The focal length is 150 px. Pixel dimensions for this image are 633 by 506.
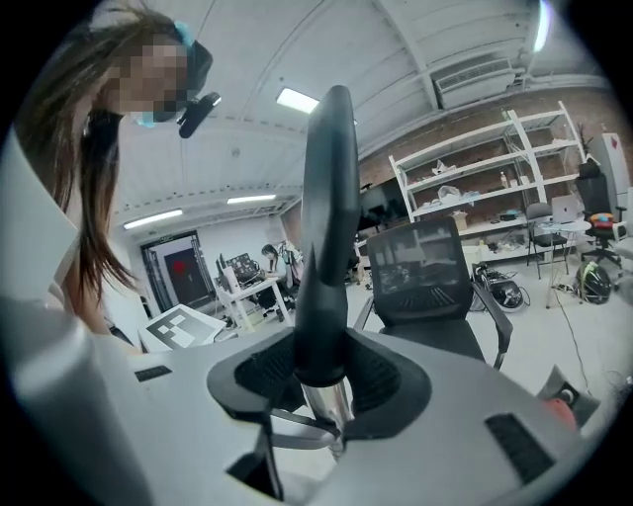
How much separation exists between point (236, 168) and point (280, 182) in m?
1.50

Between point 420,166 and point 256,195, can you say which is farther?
point 256,195

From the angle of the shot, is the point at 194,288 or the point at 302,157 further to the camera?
the point at 194,288

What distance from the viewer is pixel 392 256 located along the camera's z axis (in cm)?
78.7

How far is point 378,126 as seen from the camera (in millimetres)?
2441

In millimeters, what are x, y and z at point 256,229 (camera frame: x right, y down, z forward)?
(-2434, -1036, 5393)

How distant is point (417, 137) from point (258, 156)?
3.14m

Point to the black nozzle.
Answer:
(329, 216)

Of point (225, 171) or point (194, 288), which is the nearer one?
point (225, 171)

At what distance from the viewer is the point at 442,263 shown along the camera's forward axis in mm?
626

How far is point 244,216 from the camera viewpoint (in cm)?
490.2

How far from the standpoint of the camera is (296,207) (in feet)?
16.99

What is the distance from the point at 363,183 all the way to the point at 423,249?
315.0 centimetres

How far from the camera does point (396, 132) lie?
7.630 ft

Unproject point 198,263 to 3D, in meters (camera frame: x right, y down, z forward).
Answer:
(-4.221, 0.218, 4.336)

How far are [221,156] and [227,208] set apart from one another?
2.27m

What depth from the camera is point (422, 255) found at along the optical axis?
2.277 ft

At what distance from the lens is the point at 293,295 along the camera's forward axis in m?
2.49
